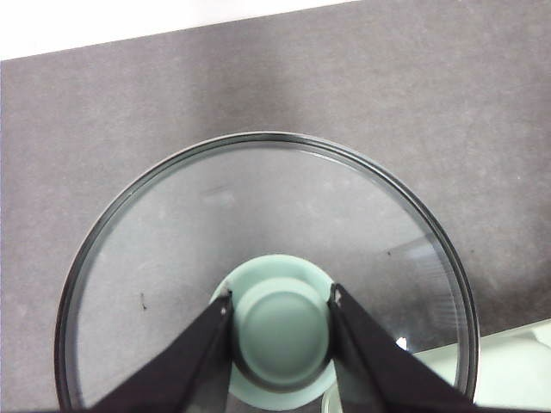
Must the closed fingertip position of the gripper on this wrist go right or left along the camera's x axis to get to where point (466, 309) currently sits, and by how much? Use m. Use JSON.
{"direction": "right", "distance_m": 0.073}

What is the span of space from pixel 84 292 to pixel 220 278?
0.218m

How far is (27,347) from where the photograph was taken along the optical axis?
33.7cm

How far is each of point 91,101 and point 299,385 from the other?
396 mm

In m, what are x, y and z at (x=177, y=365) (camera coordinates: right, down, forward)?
(-0.021, 0.032, 0.080)

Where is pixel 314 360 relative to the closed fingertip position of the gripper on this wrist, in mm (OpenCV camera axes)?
(8, 11, -20)

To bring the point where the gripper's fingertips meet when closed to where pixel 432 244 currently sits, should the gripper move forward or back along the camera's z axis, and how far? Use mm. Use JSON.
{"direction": "forward", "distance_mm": 43}

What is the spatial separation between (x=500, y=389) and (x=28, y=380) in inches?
14.37

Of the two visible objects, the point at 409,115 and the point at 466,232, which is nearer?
the point at 466,232

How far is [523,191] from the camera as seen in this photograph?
39.6 centimetres

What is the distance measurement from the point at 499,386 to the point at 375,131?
0.831ft

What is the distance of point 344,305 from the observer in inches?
4.14

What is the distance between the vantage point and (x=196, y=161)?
0.166m

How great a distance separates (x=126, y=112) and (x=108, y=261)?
0.293 metres

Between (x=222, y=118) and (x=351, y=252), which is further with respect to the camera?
(x=222, y=118)

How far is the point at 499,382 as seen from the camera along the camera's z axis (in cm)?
25.9

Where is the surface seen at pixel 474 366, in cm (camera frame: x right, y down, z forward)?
(7.4, 6.2, 15.2)

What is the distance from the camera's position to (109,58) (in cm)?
42.3

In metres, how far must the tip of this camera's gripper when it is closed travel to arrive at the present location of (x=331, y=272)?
0.247

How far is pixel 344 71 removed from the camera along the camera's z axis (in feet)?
1.407

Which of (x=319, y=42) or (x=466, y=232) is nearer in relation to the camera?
(x=466, y=232)

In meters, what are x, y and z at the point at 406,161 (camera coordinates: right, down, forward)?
(0.128, -0.047, 0.401)

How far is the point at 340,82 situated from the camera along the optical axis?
0.425 meters

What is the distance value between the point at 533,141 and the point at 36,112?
515 mm

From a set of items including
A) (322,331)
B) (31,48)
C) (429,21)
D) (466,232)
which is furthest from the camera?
(429,21)

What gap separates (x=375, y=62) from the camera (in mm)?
434

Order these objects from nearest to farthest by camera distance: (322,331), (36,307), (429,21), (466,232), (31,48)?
(322,331), (36,307), (466,232), (31,48), (429,21)
